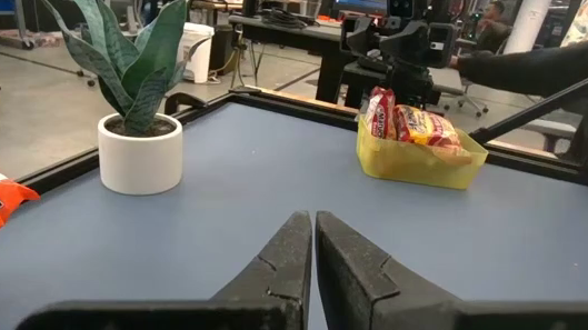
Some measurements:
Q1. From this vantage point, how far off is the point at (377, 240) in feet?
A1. about 1.4 feet

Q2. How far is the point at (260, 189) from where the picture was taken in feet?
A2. about 1.6 feet

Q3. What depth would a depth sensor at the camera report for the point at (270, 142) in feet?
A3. about 2.1 feet

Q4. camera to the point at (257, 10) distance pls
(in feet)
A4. about 4.1 feet

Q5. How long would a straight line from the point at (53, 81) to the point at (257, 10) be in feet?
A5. about 9.6 feet

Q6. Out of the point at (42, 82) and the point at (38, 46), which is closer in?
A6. the point at (42, 82)

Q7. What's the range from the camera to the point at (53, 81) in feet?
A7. about 10.7 feet

